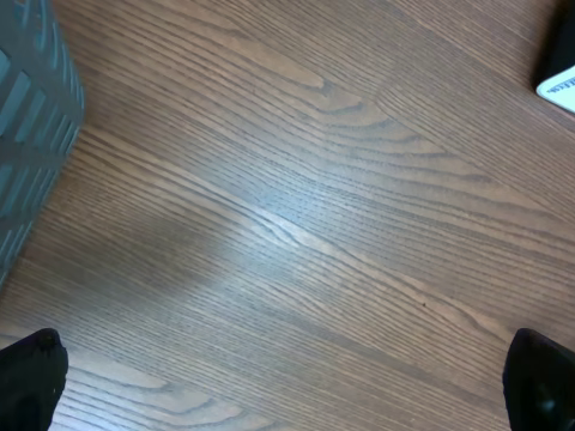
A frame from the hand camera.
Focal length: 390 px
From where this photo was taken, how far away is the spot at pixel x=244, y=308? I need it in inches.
Approximately 12.8 inches.

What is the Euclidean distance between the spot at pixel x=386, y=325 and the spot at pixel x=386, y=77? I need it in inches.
Approximately 8.7 inches.

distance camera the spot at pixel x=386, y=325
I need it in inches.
Approximately 14.1 inches.

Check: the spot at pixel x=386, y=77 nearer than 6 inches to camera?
No.

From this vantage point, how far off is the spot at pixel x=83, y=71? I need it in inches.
Approximately 11.3 inches.

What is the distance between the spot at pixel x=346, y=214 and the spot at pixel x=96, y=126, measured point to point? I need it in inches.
Approximately 8.5 inches.

